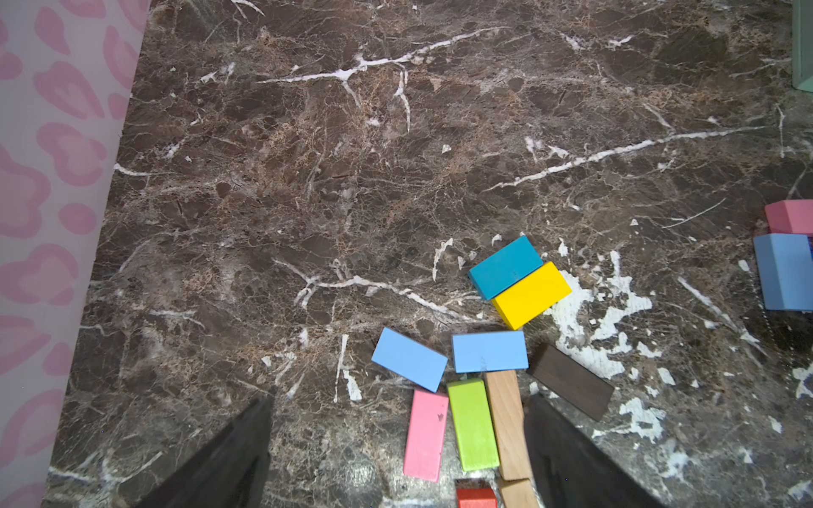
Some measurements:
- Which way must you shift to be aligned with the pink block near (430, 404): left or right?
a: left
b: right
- b
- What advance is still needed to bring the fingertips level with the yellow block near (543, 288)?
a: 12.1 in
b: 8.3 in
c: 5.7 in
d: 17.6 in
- c
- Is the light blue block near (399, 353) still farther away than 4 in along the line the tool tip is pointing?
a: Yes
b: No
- a
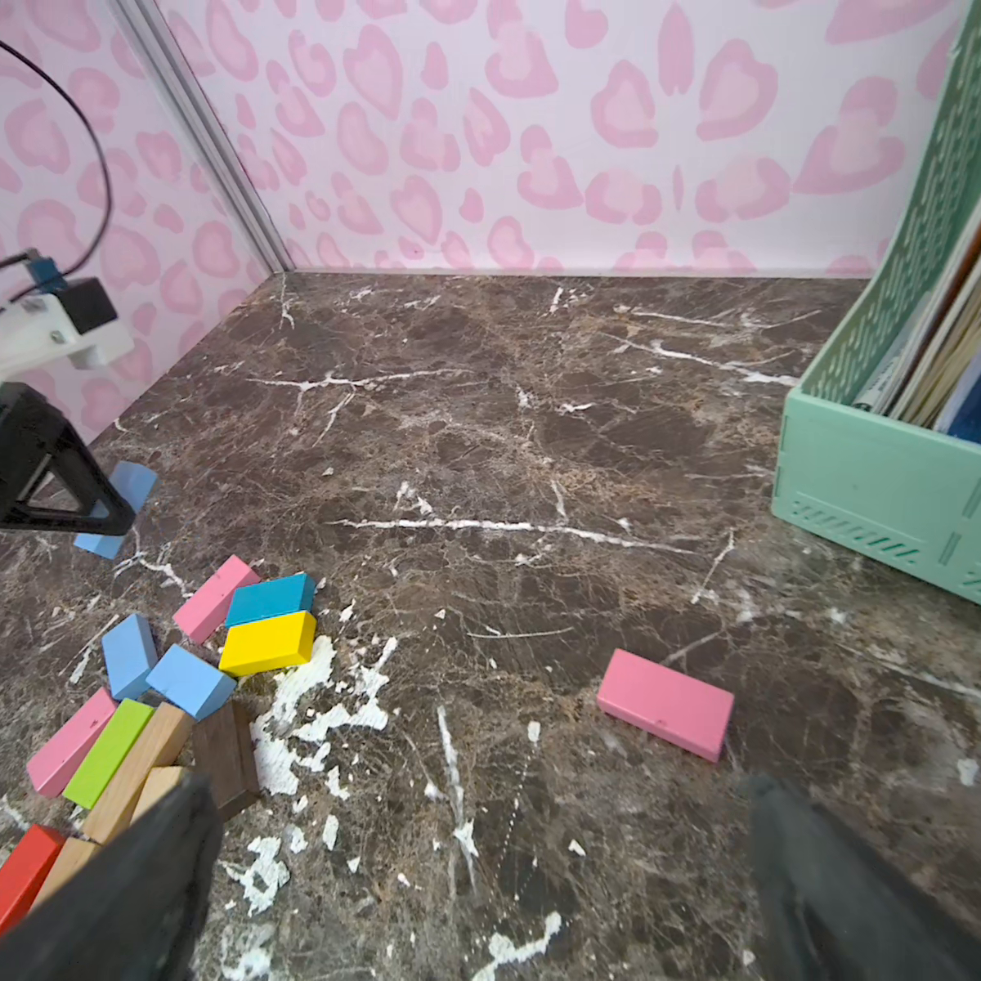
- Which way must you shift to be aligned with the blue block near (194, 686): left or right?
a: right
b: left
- b
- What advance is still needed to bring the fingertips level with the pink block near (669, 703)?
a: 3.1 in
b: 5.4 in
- b
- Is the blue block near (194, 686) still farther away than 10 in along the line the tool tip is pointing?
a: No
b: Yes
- a
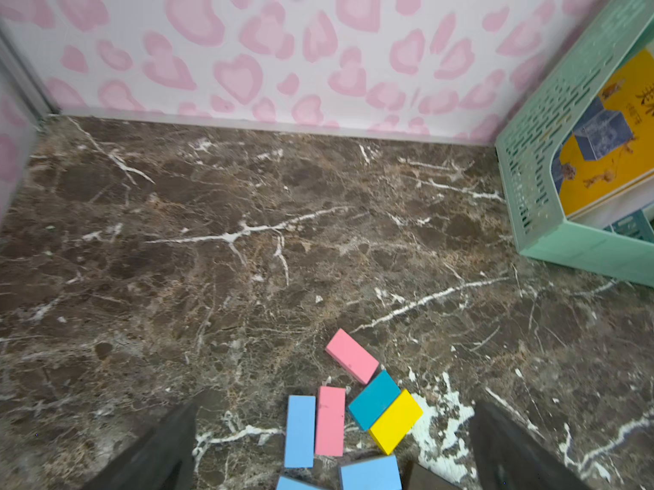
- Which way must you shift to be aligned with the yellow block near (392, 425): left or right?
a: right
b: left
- a
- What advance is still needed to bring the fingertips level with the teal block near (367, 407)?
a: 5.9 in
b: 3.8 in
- a
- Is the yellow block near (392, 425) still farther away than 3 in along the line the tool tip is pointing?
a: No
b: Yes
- b
